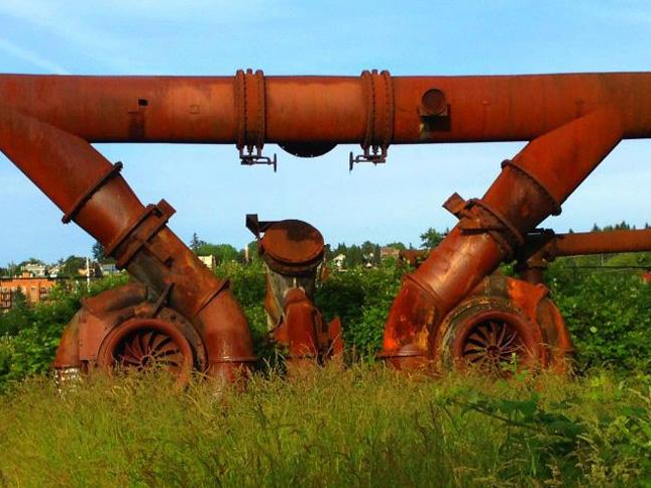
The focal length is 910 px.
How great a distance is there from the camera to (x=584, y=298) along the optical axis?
44.3ft

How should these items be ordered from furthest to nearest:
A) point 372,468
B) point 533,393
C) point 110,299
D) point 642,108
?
1. point 642,108
2. point 110,299
3. point 533,393
4. point 372,468

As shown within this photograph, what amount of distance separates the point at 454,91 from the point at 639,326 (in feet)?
15.8

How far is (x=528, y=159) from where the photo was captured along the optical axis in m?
10.4

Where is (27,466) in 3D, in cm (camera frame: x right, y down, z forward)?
(-225, 168, 684)

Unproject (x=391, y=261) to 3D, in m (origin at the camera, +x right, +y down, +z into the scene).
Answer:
(1.21, 0.33, 16.80)

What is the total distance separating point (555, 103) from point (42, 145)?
589 cm

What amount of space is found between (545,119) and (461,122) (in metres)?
0.98

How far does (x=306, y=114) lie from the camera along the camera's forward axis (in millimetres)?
10482

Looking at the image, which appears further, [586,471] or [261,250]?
[261,250]

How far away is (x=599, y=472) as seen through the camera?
4.55 meters

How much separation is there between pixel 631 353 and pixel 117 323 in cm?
745

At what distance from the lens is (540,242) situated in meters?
11.0

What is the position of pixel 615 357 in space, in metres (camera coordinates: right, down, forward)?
(4.10, 1.61, 13.02)

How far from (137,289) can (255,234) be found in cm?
184

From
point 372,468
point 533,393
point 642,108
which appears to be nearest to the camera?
point 372,468

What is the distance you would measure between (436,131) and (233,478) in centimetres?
645

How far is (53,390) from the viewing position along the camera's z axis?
8.65 metres

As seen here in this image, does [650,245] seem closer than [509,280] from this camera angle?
No

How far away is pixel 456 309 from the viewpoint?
9.83m

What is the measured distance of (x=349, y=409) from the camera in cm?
622

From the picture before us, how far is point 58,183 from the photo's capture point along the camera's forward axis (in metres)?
9.65
